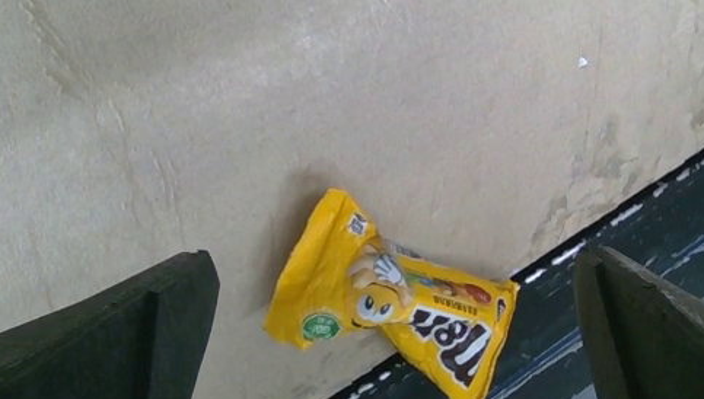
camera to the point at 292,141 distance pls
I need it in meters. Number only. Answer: 0.233
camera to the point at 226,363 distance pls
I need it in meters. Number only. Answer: 0.265
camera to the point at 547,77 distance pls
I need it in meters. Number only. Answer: 0.270
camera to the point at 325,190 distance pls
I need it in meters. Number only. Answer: 0.248
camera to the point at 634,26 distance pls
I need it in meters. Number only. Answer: 0.280
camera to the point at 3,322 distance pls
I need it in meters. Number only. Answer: 0.219
